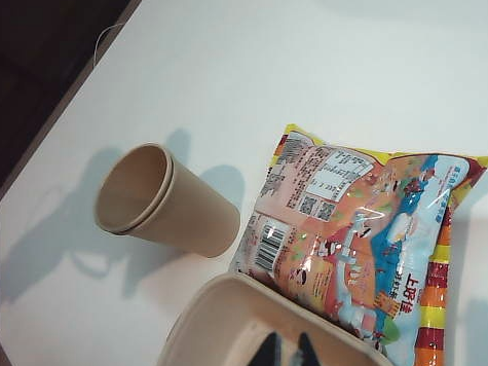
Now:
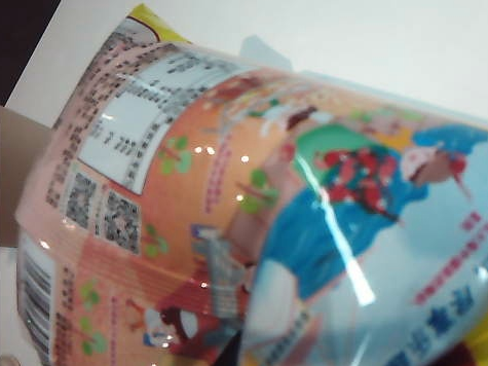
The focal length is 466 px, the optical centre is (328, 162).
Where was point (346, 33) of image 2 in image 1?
[377, 120]
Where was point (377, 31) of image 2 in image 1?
[394, 119]
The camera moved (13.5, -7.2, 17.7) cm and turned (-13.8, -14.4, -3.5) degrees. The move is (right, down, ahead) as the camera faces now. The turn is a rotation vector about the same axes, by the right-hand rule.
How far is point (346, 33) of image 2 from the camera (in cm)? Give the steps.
Same point in image 1: (377, 120)
Lens distortion: small
With the camera's turn undone = (377, 120) rotated by (13.8, 14.4, 3.5) degrees = (515, 2)
Parallax in x = 515 - 346 = 169 px
Pixels from centre = 515 - 328 = 187 px
Depth = (focal length * move right - pixels from centre * move ahead) / parallax = (466 * 13.5 - 187 * 17.7) / 169 = (6291 - 3309.9) / 169 = 2981.1 / 169 = 17.6 cm
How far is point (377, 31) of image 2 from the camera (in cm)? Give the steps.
Same point in image 1: (394, 119)
Lens distortion: small
With the camera's turn undone = (394, 119) rotated by (13.8, 14.4, 3.5) degrees = (535, 1)
Parallax in x = 535 - 377 = 158 px
Pixels from centre = 535 - 328 = 207 px
Depth = (focal length * move right - pixels from centre * move ahead) / parallax = (466 * 13.5 - 207 * 17.7) / 158 = (6291 - 3663.9) / 158 = 2627.1 / 158 = 16.6 cm
